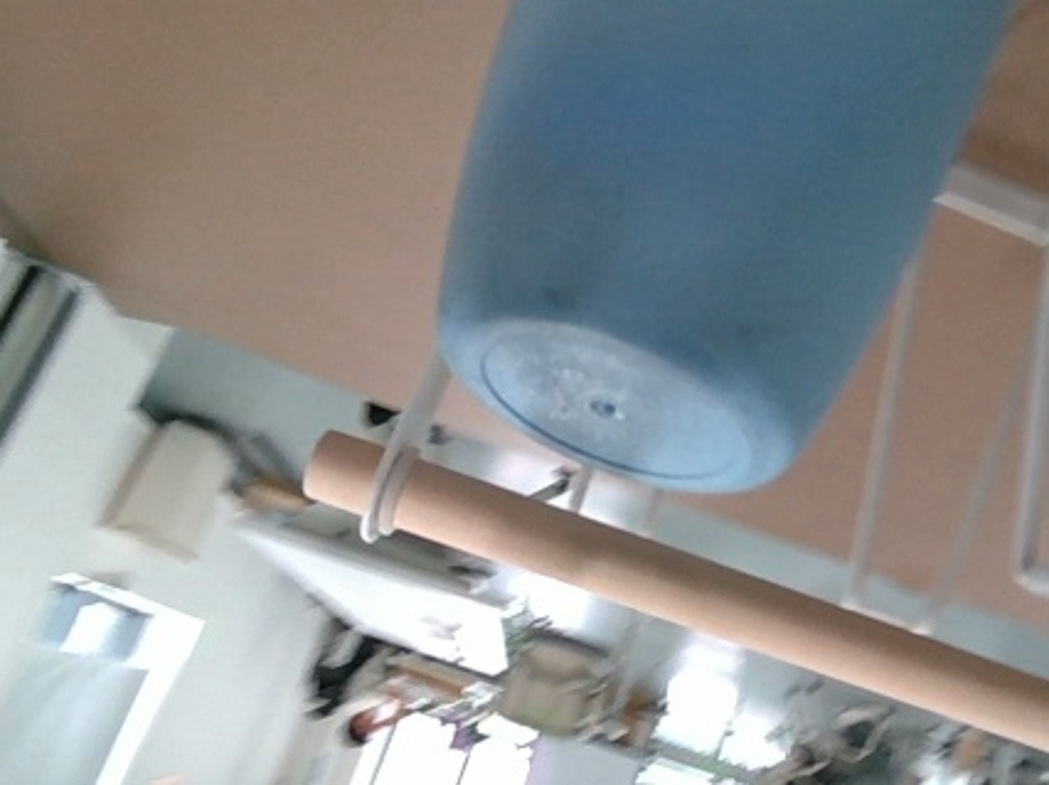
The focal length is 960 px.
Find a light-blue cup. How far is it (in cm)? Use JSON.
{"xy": [727, 111], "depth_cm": 12.3}
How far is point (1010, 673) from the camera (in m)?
0.187
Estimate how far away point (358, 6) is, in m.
0.302
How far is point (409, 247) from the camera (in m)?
0.446
